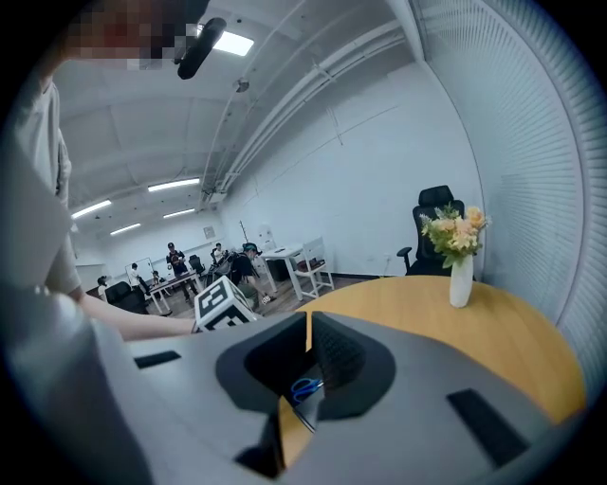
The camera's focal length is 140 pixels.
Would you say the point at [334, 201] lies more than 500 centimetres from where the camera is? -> no
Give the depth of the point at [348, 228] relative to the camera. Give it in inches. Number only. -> 83.1
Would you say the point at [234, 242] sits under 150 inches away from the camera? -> no
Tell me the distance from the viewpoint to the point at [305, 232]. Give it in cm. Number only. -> 274.4
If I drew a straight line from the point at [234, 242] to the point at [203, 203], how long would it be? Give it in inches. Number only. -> 82.7
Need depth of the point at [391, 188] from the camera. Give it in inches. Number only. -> 60.3
